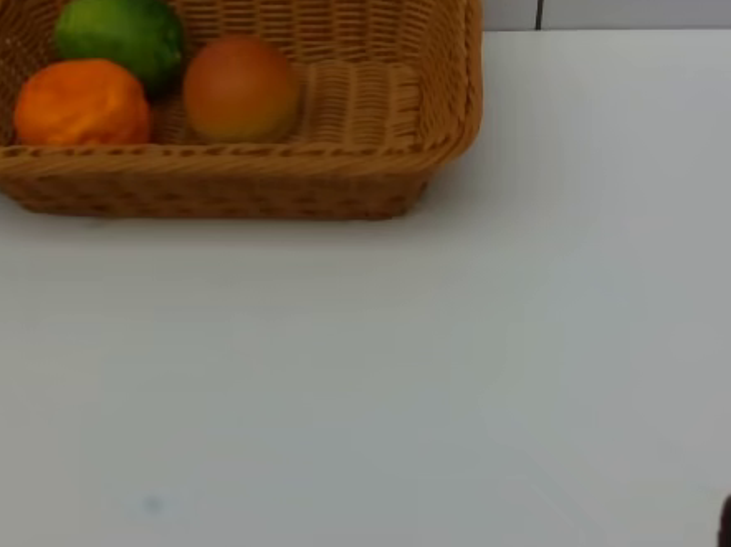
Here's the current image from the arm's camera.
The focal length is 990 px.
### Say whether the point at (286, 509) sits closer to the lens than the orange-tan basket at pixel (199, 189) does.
Yes

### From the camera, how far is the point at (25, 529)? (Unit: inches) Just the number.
16.8

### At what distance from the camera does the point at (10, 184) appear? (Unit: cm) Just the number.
52.8

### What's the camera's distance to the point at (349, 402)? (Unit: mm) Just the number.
466

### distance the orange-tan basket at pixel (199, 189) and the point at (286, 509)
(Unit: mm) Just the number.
186

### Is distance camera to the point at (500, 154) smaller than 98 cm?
Yes

